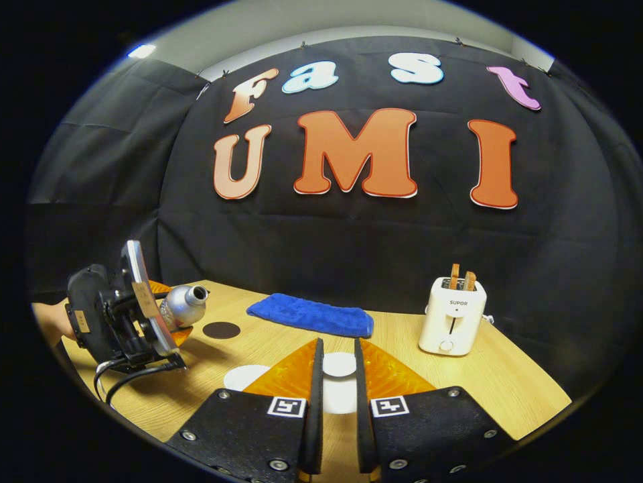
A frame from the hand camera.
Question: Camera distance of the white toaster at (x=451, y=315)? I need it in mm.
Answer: 316 mm or so.

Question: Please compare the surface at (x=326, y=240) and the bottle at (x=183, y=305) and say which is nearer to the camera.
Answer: Looks like the bottle at (x=183, y=305).

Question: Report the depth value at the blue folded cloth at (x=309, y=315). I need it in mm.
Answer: The camera is 553 mm from the blue folded cloth at (x=309, y=315).

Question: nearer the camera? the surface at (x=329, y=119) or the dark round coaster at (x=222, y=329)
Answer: The dark round coaster at (x=222, y=329) is the nearer one.

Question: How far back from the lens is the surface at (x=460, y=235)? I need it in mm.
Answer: I'd estimate 474 mm.

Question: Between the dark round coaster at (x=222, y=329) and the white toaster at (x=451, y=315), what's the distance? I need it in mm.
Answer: Around 520 mm.

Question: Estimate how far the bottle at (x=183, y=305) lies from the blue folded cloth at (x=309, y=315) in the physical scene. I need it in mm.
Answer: It comes to 376 mm.

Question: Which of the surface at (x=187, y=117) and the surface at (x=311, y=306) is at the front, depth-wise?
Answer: The surface at (x=311, y=306) is closer to the camera.

